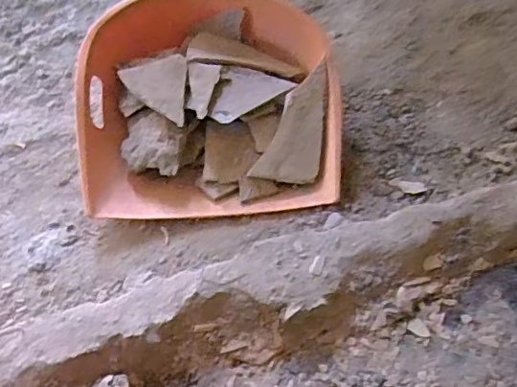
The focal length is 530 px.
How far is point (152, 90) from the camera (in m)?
0.806
